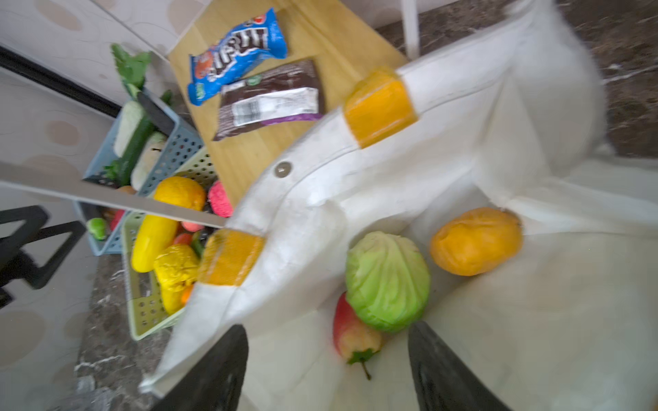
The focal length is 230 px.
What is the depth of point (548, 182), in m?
0.12
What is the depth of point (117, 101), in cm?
65.8
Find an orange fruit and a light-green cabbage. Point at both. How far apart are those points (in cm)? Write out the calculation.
Orange fruit: pixel (475, 241), depth: about 22.4 cm
Light-green cabbage: pixel (388, 281), depth: about 22.3 cm
Difference in the image plane: about 9.3 cm
Depth difference = 22.4 - 22.3 = 0.1 cm
Straight-line distance = sqrt(difference in the image plane^2 + depth difference^2) = sqrt(9.3^2 + 0.1^2) = 9.3 cm
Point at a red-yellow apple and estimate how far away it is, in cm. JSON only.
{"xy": [355, 334], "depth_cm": 26.2}
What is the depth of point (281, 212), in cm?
18.1
